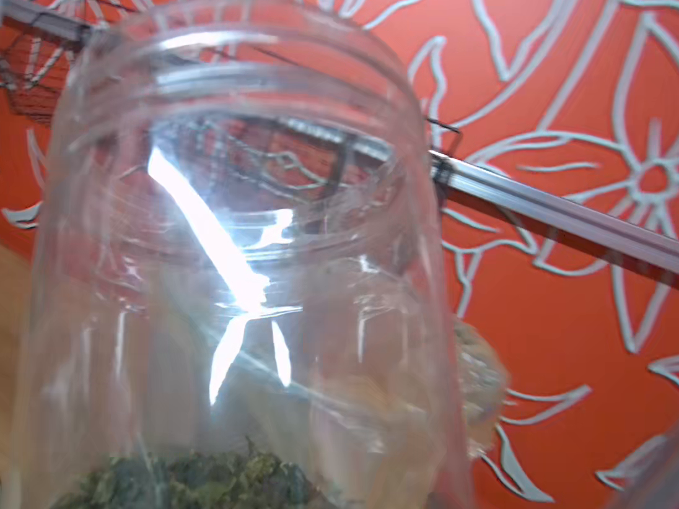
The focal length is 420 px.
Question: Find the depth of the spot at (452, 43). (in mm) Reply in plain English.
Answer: The z-distance from the camera to the spot at (452, 43) is 540 mm.

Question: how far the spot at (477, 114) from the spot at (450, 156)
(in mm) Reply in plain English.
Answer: The 3D distance between the spot at (477, 114) and the spot at (450, 156) comes to 52 mm.

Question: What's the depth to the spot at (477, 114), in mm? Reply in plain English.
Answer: In this image, the depth of the spot at (477, 114) is roughly 552 mm.

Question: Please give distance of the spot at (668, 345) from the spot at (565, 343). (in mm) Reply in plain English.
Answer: In the real scene, the spot at (668, 345) and the spot at (565, 343) are separated by 100 mm, point to point.

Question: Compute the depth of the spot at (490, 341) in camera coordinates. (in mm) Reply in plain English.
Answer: The camera is separated from the spot at (490, 341) by 611 mm.

